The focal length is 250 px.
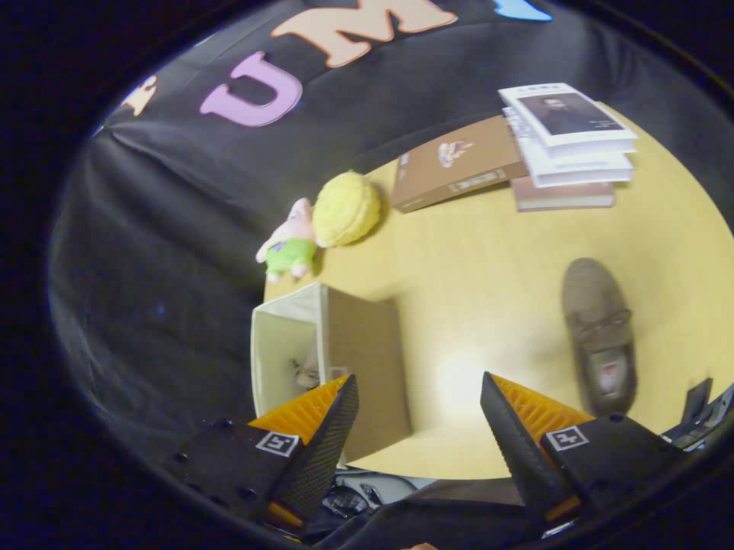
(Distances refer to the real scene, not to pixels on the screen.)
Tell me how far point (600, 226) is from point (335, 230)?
485mm

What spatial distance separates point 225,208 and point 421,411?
1100mm

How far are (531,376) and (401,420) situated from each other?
209mm

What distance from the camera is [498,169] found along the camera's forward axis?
324 mm

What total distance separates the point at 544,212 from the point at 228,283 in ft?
3.28

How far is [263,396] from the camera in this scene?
0.37 meters

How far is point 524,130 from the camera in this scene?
0.31 m

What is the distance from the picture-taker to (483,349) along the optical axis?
1.026ft

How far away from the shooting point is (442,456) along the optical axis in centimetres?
28.3

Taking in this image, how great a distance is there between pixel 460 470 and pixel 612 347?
0.31 m

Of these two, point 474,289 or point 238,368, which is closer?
point 474,289

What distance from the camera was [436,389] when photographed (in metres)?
0.34

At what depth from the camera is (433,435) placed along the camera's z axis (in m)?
0.31

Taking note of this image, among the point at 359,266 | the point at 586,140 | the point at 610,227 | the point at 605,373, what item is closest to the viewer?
the point at 605,373

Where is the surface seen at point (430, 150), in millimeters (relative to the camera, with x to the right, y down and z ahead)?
(120, -310, 469)

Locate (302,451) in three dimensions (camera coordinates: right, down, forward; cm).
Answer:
(-2.9, 7.1, 6.7)

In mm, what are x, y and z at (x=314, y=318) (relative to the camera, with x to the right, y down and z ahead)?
(-109, 100, 499)

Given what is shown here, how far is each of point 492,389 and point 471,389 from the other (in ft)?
0.80

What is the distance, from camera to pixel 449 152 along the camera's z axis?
421 mm

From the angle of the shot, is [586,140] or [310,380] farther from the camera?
[310,380]

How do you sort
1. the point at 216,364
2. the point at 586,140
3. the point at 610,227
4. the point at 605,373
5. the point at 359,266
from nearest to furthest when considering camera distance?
1. the point at 605,373
2. the point at 586,140
3. the point at 610,227
4. the point at 359,266
5. the point at 216,364

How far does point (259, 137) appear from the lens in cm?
69.7

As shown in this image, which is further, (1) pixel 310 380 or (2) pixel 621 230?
(1) pixel 310 380
